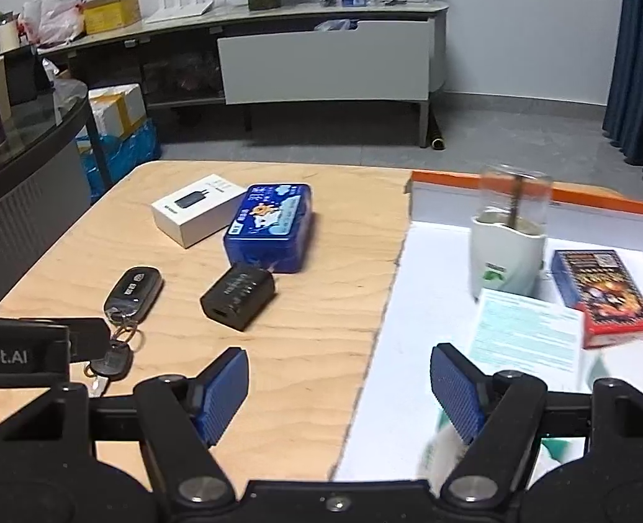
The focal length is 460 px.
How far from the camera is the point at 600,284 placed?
283 mm

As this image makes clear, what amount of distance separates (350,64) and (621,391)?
4.026 feet

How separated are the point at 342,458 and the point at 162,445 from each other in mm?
179

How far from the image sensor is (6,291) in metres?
0.543

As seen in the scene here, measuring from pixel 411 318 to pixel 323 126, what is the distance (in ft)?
4.320

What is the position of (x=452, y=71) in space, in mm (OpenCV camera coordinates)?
(477, -693, 1548)

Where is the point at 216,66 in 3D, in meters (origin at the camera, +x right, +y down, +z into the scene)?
(-0.329, -0.598, 1.314)

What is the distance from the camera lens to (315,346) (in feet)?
0.963

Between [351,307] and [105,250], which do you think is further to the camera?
[105,250]

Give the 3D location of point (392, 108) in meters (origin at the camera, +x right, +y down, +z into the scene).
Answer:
(0.257, -0.557, 1.612)

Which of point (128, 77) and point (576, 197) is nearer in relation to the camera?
point (576, 197)

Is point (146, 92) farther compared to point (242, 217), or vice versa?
point (146, 92)

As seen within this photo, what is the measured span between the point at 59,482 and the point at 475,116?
172.6 cm

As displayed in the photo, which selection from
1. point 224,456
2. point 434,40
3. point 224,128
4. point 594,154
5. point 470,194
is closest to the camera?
point 224,456

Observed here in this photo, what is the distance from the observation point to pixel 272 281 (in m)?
0.327

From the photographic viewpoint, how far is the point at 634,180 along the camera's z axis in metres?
1.181

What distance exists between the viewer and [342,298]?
0.329 metres

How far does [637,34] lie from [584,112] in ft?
1.418

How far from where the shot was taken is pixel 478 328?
0.824 feet

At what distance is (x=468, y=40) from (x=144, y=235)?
1.461m

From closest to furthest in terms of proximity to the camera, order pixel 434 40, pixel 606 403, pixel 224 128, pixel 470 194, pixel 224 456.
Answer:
pixel 606 403 → pixel 224 456 → pixel 470 194 → pixel 434 40 → pixel 224 128

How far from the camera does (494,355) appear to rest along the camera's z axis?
0.233 m

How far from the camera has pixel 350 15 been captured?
1149 millimetres
